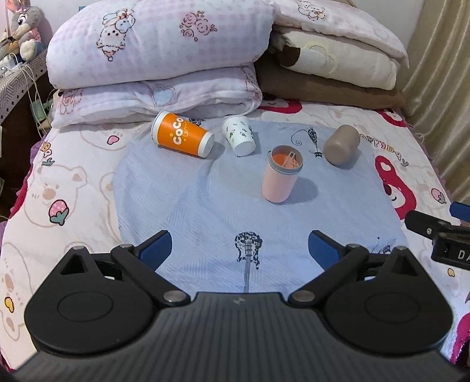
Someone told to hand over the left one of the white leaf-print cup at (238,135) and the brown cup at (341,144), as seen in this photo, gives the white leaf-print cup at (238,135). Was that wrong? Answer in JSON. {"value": "no"}
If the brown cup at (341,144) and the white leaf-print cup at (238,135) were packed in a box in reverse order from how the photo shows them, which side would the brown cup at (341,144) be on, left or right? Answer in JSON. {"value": "left"}
